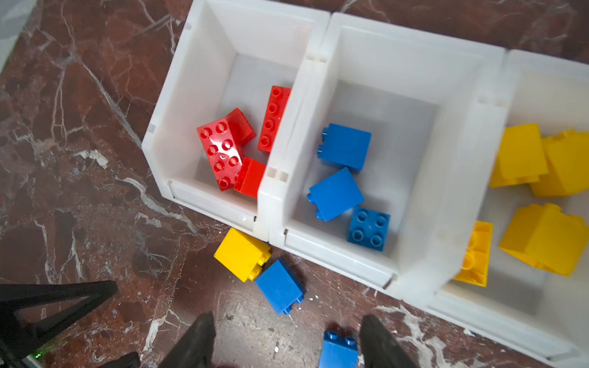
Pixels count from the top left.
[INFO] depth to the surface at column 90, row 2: 331 millimeters
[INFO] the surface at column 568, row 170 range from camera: 198 millimeters
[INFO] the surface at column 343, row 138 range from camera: 226 millimeters
